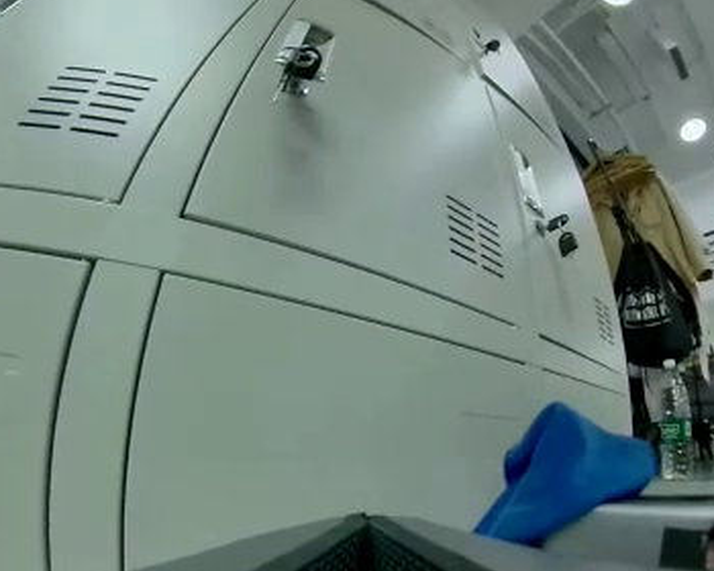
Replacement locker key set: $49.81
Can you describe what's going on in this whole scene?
The view looks up at a bank of pale grey metal lockers with vent slots, some with keys or locks on their doors. A blue cloth-like item sits in front of them at the lower right, near a clear plastic bottle with a green label. Behind that, a tan garment and a black bag are hanging up, with ceiling lights overhead.
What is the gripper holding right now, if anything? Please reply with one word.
Nothing
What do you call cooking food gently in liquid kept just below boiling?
Simmering
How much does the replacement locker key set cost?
The replacement locker key set costs $49.81.
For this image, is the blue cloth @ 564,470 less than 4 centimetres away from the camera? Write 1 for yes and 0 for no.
0
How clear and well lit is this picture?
The scene is lit well enough to make things out, but the image is somewhat soft and the wide lens makes it look distorted.
